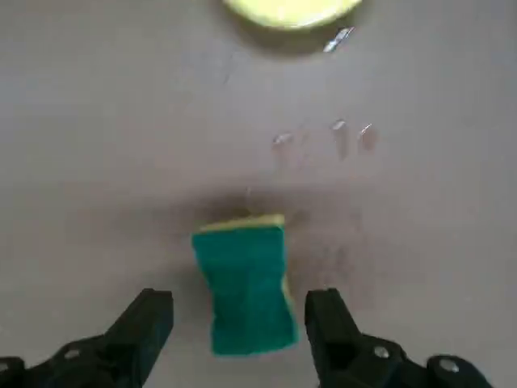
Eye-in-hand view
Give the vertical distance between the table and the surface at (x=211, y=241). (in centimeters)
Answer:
3.2 centimeters.
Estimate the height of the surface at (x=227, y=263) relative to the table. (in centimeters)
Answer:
3.4 centimeters.
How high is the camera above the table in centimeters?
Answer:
24.5 centimeters.
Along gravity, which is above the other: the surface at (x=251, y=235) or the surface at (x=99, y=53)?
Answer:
The surface at (x=251, y=235).
